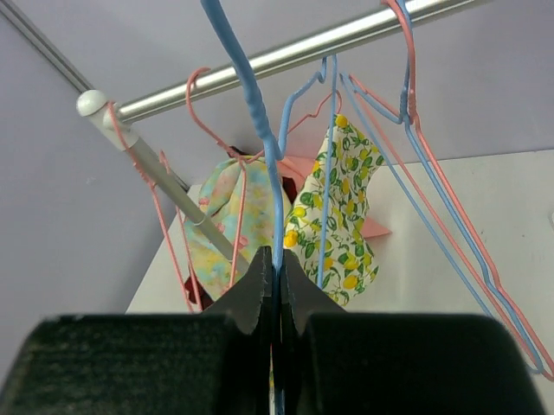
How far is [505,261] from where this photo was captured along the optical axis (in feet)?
1.980

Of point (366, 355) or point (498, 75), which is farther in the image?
point (498, 75)

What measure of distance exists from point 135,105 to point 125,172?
0.776m

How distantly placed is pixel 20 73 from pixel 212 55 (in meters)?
0.461

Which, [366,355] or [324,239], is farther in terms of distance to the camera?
[324,239]

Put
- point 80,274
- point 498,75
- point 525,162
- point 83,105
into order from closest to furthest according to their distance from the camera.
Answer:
point 83,105 < point 498,75 < point 525,162 < point 80,274

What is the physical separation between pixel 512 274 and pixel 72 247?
985 millimetres

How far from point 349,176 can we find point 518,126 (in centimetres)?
43.0

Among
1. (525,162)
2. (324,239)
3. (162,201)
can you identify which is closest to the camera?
(324,239)

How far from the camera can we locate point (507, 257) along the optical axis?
0.608 metres

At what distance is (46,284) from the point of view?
81.1cm

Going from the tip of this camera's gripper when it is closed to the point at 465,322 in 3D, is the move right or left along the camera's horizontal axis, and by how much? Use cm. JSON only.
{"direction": "right", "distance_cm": 2.0}

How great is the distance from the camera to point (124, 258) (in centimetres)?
100.0

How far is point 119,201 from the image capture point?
3.254 ft

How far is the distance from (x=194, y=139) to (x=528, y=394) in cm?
101.3

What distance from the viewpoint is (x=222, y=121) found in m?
0.888

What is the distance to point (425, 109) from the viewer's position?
702 millimetres

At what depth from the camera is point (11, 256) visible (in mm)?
750

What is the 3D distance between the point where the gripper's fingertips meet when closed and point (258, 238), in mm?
521

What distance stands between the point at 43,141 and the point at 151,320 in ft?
3.223

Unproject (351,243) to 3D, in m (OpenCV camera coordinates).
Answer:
(0.097, 0.044, 0.465)

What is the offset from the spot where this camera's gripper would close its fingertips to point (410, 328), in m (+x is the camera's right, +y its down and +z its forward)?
(0.014, -0.008, -0.116)

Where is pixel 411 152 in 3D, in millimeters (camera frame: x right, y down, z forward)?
(314, -141, 809)

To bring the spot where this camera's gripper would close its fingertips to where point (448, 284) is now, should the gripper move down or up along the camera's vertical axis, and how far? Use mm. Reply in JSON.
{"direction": "down", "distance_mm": 115}

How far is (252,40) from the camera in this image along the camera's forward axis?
2.204 ft

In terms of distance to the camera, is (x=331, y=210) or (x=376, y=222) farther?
(x=376, y=222)

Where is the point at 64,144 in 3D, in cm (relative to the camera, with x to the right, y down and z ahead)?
(-55.4, -17.0, 86.0)
